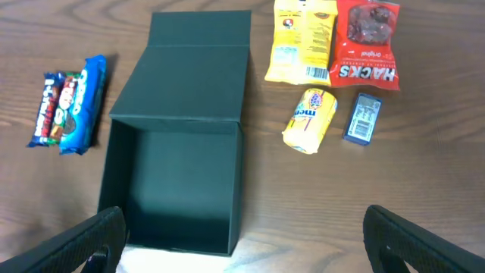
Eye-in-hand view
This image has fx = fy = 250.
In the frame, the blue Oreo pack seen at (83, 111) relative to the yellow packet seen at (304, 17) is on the left.
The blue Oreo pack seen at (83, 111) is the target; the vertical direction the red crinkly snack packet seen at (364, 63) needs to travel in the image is down.
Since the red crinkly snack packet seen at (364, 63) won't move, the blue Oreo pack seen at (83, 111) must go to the right in the image to meet it.
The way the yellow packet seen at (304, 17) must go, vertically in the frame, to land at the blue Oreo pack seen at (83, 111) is down.
